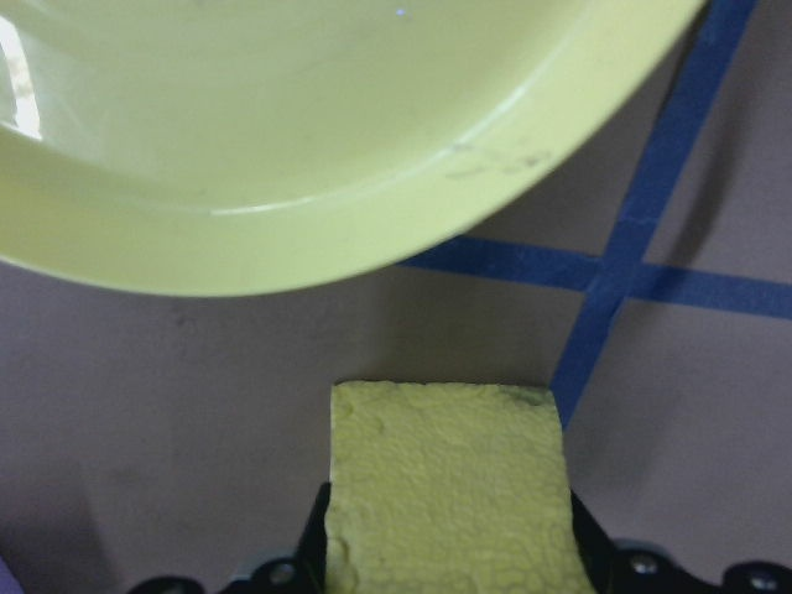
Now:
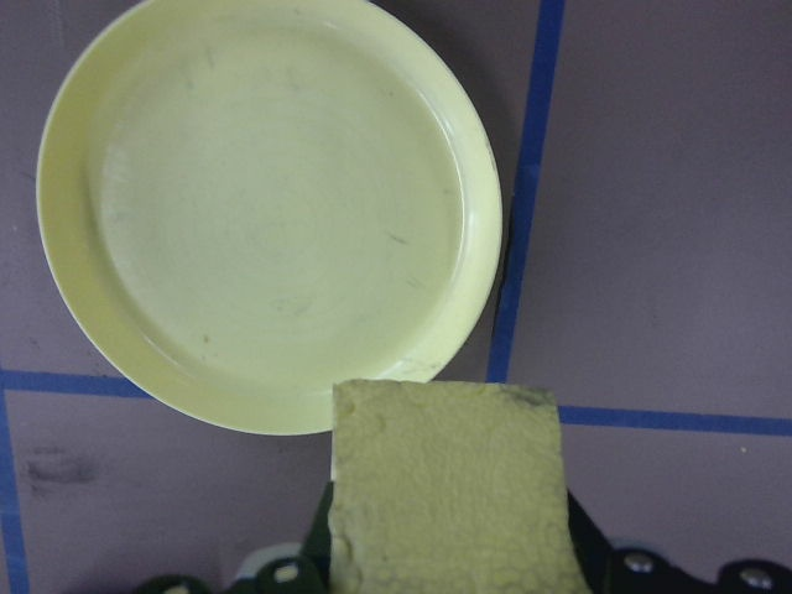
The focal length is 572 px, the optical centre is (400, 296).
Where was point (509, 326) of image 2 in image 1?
[704, 91]
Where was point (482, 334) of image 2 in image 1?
[638, 107]
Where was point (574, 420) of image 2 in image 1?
[769, 310]
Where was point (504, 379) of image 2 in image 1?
[658, 216]
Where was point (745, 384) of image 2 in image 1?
out of view
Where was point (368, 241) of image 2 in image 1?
out of view
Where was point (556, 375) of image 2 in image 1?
[766, 218]
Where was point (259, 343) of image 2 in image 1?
[113, 74]
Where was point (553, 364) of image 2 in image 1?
[770, 193]
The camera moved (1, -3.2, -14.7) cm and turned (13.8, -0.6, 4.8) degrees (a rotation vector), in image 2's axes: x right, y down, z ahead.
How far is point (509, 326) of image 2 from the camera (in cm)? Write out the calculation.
Match in image 1: (704, 91)
Lens distortion: small
Corrected for the turn = (704, 91) rotated by (-13.8, 0.6, -4.8) degrees = (682, 213)
Parallax in x = 682 - 509 = 173 px
Pixels from centre = 682 - 400 = 282 px
Depth = (focal length * move right - pixels from centre * move ahead) / parallax = (572 * 1 - 282 * (-14.7)) / 173 = (572 - (-4145.4)) / 173 = 4717.4 / 173 = 27.3 cm
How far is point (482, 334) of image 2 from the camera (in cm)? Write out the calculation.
Match in image 1: (638, 107)
Lens distortion: small
Corrected for the turn = (638, 107) rotated by (-13.8, 0.6, -4.8) degrees = (622, 232)
Parallax in x = 622 - 482 = 140 px
Pixels from centre = 622 - 400 = 222 px
Depth = (focal length * move right - pixels from centre * move ahead) / parallax = (572 * 1 - 222 * (-14.7)) / 140 = (572 - (-3263.4)) / 140 = 3835.4 / 140 = 27.4 cm
